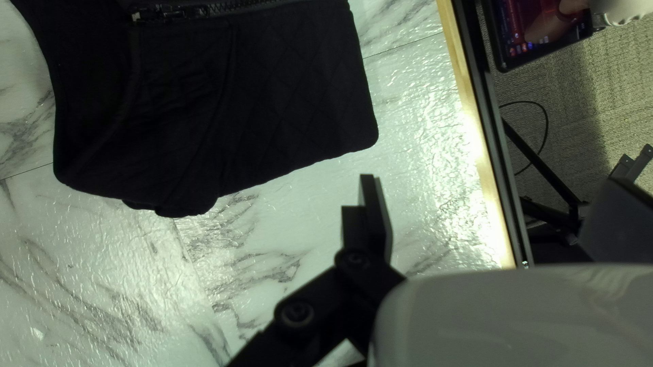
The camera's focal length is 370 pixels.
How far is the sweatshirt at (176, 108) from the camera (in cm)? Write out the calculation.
Real size ≈ 27.8 cm
Edge pixels: (55, 108), (372, 108)
Size in the image = 372 - 55 = 317 px
Distance = focal length * real size / size in the image = 370 * 27.8 / 317 = 32.4 cm
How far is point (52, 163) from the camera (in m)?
0.33
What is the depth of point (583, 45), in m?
1.27
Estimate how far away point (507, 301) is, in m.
0.07
